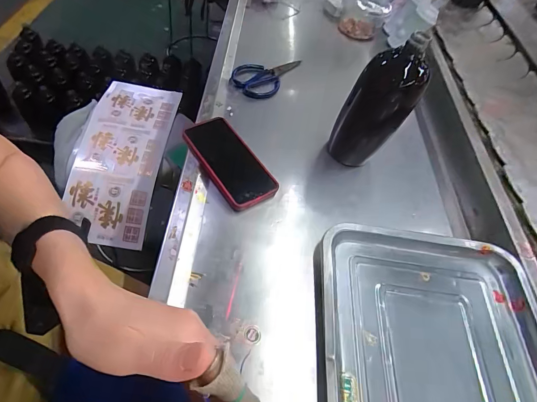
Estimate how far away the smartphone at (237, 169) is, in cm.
49.6
